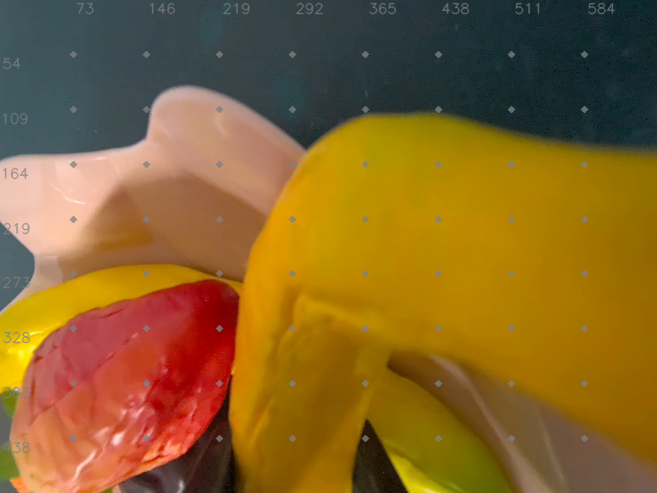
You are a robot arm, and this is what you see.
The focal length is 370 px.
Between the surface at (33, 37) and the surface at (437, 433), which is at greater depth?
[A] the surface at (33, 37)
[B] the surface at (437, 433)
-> [A] the surface at (33, 37)
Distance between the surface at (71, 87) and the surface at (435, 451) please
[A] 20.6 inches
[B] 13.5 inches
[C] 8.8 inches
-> [C] 8.8 inches
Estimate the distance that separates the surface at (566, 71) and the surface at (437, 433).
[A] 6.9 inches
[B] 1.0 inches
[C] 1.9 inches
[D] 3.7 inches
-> [D] 3.7 inches
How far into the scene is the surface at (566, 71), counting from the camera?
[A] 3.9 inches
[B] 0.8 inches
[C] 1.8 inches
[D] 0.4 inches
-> [A] 3.9 inches
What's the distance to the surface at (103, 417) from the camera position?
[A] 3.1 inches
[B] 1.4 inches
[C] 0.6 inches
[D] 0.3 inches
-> [A] 3.1 inches
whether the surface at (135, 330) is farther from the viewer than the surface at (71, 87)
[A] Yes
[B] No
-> [B] No
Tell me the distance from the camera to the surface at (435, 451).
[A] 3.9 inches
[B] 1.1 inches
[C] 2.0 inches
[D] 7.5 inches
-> [A] 3.9 inches
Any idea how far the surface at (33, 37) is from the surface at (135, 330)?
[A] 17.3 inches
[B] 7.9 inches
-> [B] 7.9 inches
